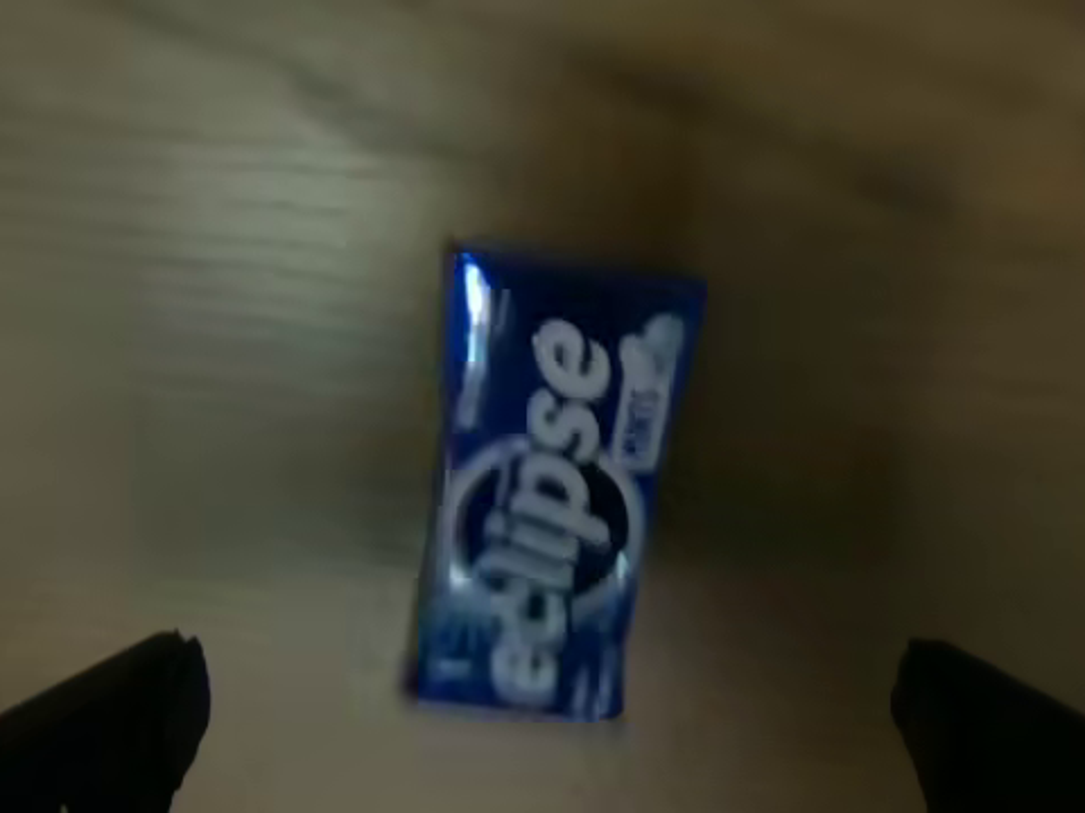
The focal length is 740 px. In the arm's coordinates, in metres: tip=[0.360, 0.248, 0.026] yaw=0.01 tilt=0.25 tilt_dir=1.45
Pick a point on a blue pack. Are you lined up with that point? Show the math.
Blue pack: at (566, 337)
Going straight down, the gripper lands at: (559, 602)
Error right in the image ≈ -0.001 m
Error up in the image ≈ 0.039 m
Image right, in the arm's axes = (cos(yaw), sin(yaw)) = (cos(0.01), sin(0.01)) = (1.000, 0.010)
Image up, in the arm's axes = (-sin(yaw), cos(yaw)) = (-0.010, 1.000)
Move = error right × image right + error up × image up = -0.001 × (1.000, 0.010) + 0.039 × (-0.010, 1.000) = (-0.001, 0.039) m
New position = tip + move = (0.360, 0.248) + (-0.001, 0.039) = (0.359, 0.287) m
Length of the move = √((-0.001)² + 0.039²) = 0.039 m
Lined up (within 0.02 m)? 0.039 ≥ 0.02, so no
